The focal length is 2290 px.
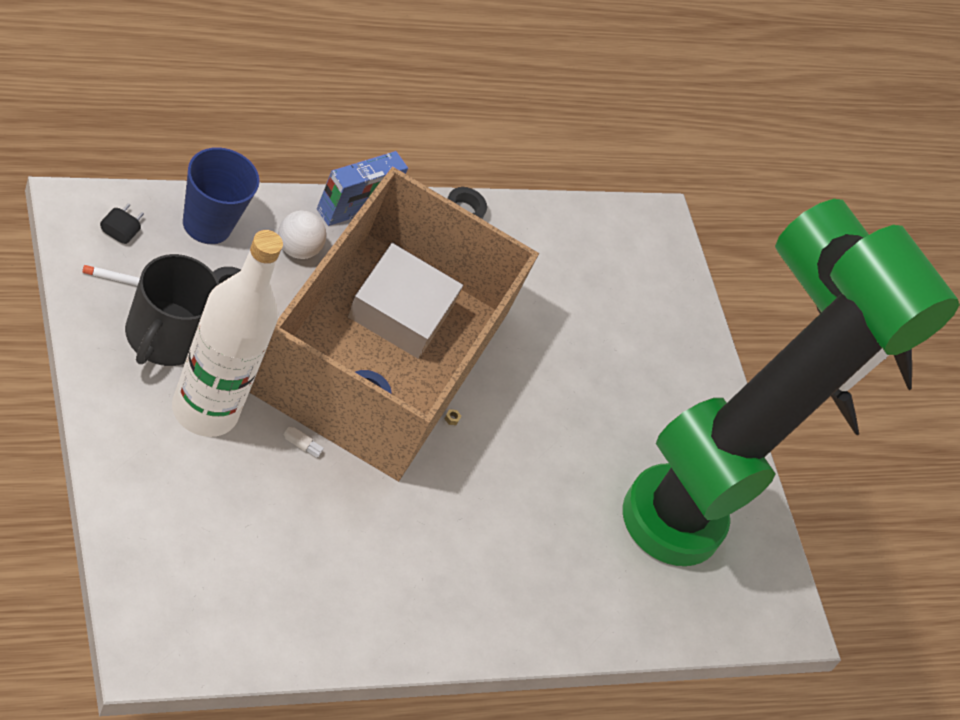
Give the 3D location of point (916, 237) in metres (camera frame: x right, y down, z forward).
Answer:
(0.849, -0.238, 4.450)

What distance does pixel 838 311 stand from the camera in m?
2.41

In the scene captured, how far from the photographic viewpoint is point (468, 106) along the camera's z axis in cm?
428.3

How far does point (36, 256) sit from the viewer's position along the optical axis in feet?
8.57

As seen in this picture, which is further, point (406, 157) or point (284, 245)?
point (406, 157)

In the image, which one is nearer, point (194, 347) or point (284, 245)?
point (194, 347)

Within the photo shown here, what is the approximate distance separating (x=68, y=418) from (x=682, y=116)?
2.21m

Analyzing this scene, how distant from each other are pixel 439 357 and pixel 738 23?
2.17 meters

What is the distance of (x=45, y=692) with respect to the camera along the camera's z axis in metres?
3.32

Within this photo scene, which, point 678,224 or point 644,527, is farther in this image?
point 678,224

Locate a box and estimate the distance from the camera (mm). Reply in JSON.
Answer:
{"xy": [354, 186], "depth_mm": 2705}

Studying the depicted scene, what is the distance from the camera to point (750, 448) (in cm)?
248.8

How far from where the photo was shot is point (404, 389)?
8.649 ft

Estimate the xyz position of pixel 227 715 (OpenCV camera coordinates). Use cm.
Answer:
(-37.4, 52.6, 338.8)

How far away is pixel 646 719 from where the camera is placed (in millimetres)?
3609

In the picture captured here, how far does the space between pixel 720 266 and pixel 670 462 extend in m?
1.74

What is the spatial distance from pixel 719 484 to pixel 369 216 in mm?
527

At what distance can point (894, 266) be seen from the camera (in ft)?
7.75
